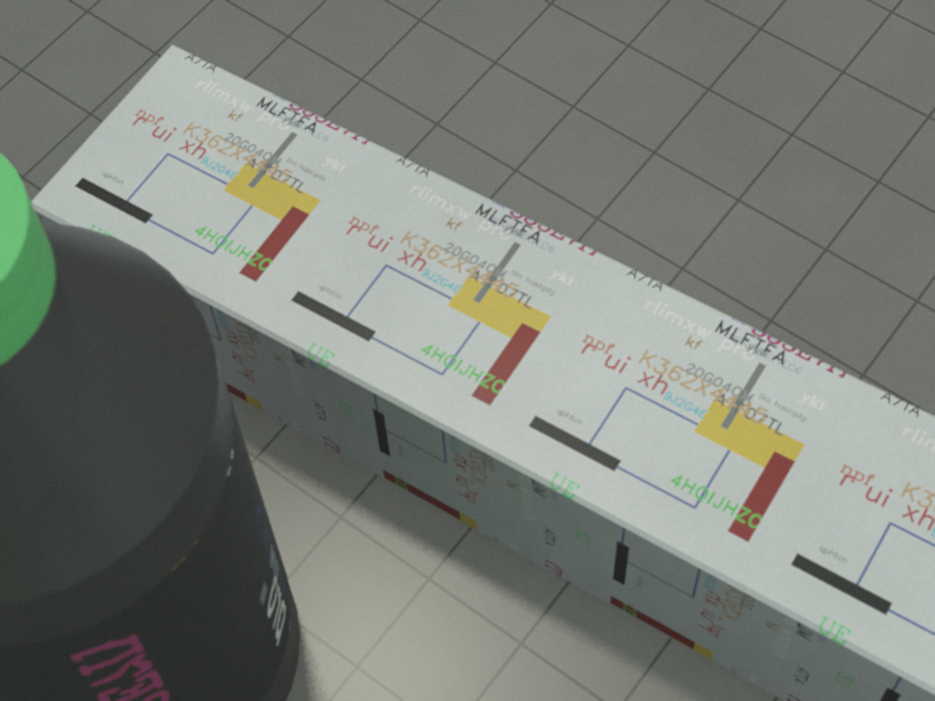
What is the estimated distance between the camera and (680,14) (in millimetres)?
397

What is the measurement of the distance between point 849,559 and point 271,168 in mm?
133

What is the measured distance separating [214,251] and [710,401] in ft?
0.322

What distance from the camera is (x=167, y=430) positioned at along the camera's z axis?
0.226 m

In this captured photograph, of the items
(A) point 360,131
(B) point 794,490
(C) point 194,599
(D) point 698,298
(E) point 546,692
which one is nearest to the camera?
(C) point 194,599

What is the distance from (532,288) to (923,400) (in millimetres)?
89

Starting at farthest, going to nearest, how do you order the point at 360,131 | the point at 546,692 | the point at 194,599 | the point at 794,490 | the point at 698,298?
the point at 360,131
the point at 698,298
the point at 546,692
the point at 794,490
the point at 194,599

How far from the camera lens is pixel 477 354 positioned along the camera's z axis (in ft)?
1.009

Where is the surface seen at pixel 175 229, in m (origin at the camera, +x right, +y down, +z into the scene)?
(-0.056, -0.023, 0.324)

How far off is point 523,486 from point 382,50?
136mm

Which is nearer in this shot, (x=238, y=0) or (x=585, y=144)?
(x=585, y=144)

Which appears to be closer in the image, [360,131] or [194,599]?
[194,599]

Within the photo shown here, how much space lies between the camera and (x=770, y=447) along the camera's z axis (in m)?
0.296

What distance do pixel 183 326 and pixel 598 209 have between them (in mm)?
152

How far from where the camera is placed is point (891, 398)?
30.0cm

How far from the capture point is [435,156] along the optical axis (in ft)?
1.241

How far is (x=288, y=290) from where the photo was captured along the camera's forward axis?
31.6 centimetres

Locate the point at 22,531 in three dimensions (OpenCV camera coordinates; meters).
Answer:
(-0.057, 0.023, 0.217)

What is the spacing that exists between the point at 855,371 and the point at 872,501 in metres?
0.061

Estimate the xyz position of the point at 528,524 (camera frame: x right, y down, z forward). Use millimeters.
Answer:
(11, 32, 314)

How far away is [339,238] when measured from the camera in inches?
12.66

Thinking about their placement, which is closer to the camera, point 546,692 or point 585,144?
point 546,692

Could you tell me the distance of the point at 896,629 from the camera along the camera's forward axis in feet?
0.914
